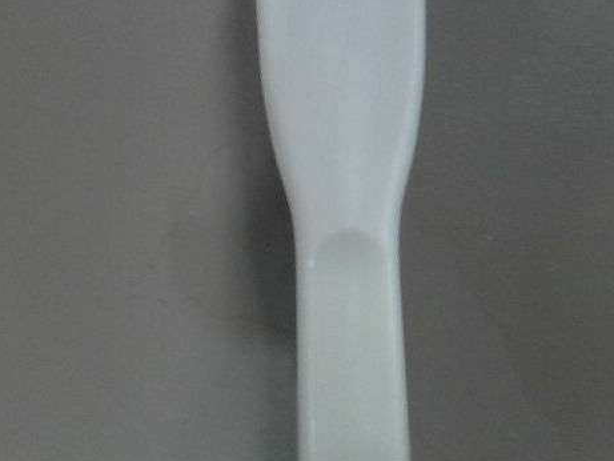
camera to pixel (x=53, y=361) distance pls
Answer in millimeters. 241mm.
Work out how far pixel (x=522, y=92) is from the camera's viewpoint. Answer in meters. 0.218m.
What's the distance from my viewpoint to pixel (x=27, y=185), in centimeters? 23.7cm.
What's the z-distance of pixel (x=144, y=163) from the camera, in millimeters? 232mm.
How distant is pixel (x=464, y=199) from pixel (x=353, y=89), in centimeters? 8.3cm.
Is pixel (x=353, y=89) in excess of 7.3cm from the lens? Yes.
